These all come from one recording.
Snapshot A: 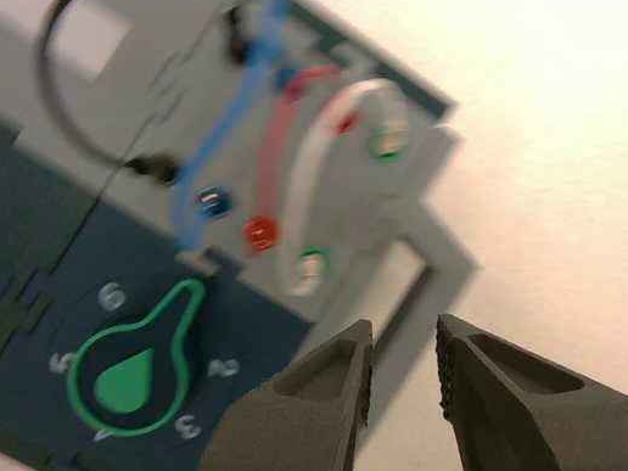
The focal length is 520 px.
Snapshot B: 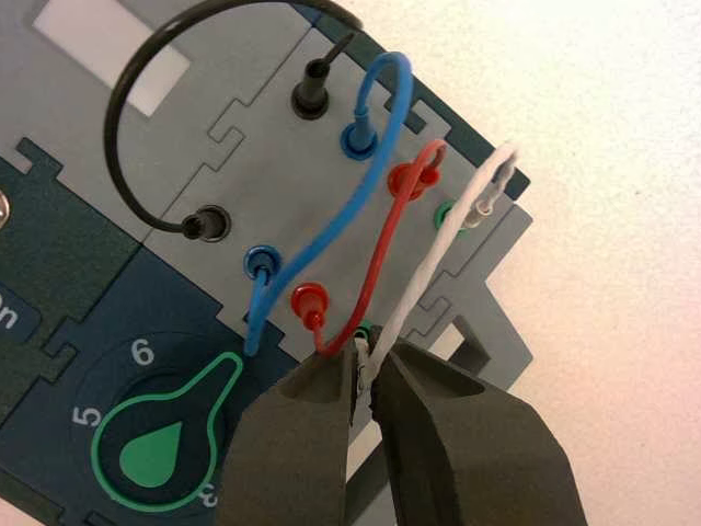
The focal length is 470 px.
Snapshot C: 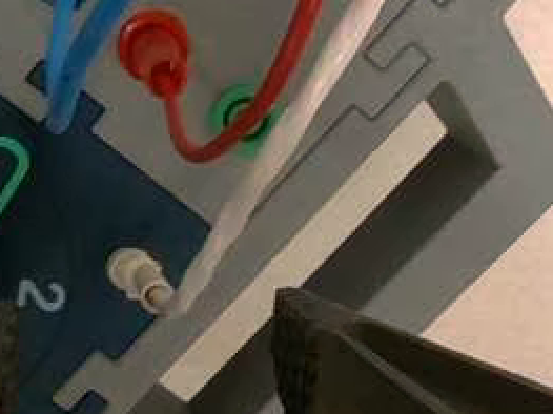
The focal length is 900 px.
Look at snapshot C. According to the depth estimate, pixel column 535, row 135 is 0.19 meters from the camera.
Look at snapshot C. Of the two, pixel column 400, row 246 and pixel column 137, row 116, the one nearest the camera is pixel column 137, row 116.
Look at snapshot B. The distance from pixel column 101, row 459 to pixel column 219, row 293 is 0.07 meters.
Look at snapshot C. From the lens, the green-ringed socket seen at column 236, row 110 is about 0.18 meters away.
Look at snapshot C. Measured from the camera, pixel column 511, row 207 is 0.20 meters away.
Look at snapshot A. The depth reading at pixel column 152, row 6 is 0.21 meters.
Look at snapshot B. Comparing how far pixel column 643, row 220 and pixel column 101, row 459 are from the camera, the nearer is pixel column 101, row 459.
